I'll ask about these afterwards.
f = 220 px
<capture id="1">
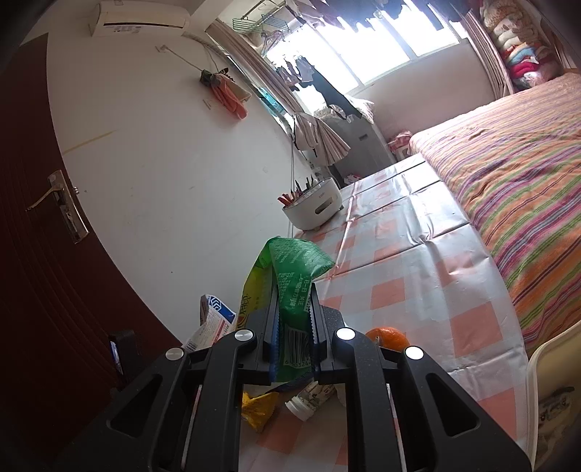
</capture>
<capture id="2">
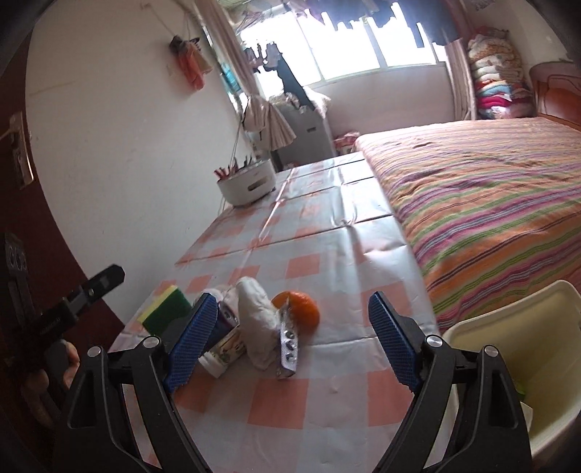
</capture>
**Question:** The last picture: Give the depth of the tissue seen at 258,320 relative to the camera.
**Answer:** 220 millimeters.

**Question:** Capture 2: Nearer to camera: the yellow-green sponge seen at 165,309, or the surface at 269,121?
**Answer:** The yellow-green sponge seen at 165,309.

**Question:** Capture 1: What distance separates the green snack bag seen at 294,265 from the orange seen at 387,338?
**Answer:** 156 millimeters.

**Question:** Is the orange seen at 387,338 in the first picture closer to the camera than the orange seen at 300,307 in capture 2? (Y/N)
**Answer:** Y.

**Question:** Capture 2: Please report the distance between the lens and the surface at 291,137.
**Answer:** 1771 millimeters.

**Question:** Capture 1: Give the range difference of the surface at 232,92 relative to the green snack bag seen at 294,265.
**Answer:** 999 millimeters.

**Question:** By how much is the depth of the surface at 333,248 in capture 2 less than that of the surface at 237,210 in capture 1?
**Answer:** 618 millimeters.

